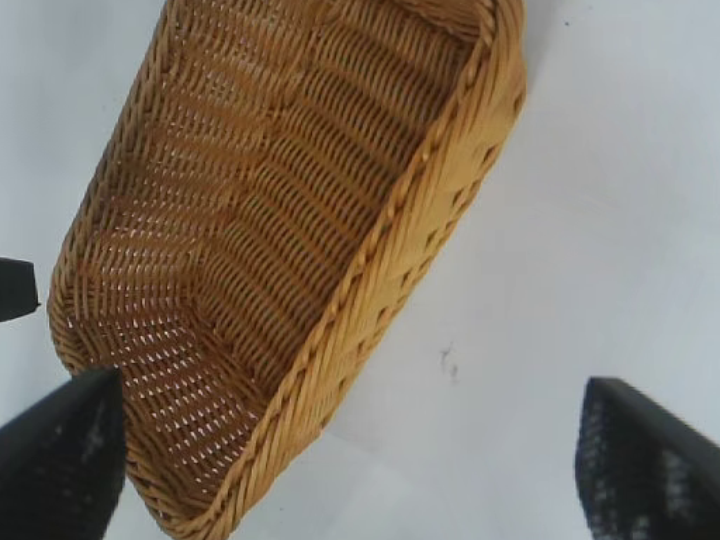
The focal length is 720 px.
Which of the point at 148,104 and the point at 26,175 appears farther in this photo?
the point at 26,175

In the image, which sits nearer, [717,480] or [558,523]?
[717,480]

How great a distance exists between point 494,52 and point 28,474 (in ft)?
0.654

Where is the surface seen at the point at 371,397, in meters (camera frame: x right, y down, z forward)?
(0.006, 0.063, 0.362)

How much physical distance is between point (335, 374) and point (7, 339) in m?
0.374

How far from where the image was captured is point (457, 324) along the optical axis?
1.099 ft

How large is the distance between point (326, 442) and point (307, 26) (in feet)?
0.719

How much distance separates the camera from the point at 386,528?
0.353 m

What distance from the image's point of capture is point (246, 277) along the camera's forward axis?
412 millimetres

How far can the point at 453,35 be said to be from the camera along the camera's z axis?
1.103 feet

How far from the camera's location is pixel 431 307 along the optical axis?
34.4 cm

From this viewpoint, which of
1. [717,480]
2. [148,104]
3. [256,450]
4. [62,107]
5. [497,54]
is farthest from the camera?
[62,107]

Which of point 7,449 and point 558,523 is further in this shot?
point 558,523

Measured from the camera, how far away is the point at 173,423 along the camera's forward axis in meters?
0.353

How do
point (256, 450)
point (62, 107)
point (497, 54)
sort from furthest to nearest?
point (62, 107) > point (256, 450) > point (497, 54)

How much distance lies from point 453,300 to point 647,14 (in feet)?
0.478

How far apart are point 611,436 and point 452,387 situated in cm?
22.7

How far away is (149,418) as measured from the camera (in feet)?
1.151

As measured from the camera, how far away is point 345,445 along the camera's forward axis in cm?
37.0

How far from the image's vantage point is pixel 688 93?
281 mm

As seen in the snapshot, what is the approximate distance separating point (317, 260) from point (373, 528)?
0.135m

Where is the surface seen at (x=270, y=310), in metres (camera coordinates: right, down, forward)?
(-0.049, 0.022, 0.398)

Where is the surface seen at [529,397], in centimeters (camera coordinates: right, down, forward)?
(7.2, 5.4, 31.3)
